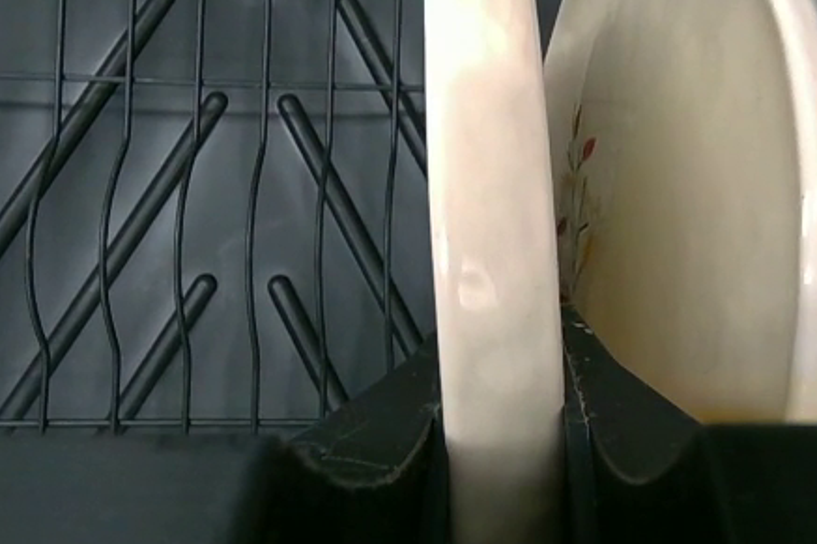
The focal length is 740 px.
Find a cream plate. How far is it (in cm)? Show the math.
Pixel: (483, 180)
Edges: (433, 262), (556, 256)
Apparent size = √((556 - 433)² + (262 - 256)²) = 123 px
Real size ≈ 1.4 cm
Depth = focal length × real size / apparent size = 740 × 1.4 / 123 = 8.4 cm
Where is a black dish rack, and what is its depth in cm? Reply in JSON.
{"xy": [109, 141], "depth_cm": 31.1}
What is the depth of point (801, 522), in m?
0.031
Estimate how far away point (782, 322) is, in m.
0.143
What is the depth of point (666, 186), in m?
0.178
